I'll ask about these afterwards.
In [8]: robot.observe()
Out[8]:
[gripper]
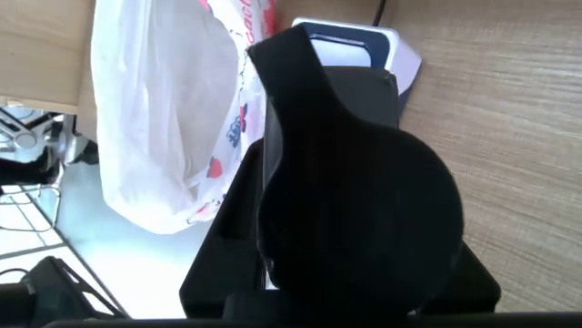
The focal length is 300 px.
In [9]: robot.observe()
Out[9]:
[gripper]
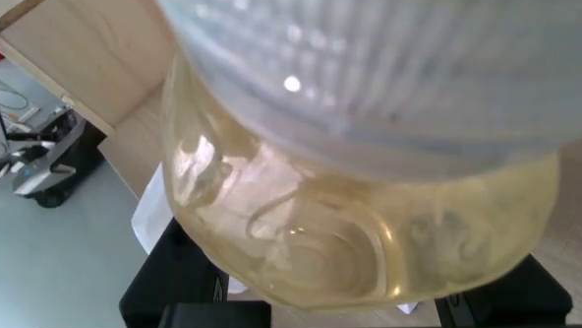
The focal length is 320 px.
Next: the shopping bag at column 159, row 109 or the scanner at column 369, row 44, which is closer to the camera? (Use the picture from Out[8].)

The scanner

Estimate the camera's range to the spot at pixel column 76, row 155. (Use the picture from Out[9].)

About 1.766 metres

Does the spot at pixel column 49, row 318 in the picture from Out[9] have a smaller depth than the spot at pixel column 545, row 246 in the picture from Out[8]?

No

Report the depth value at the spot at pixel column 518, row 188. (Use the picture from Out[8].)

About 0.214 metres

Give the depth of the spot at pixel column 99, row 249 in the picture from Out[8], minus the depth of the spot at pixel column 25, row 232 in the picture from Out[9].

0.267 metres

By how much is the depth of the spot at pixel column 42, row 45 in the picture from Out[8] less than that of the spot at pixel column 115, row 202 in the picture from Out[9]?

1.069 metres

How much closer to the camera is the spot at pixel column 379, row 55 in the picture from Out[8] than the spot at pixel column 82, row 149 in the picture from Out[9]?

1.576 metres

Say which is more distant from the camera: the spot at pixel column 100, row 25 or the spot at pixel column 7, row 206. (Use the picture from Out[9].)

The spot at pixel column 7, row 206

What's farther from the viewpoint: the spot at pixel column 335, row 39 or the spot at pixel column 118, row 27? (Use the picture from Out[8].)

The spot at pixel column 118, row 27

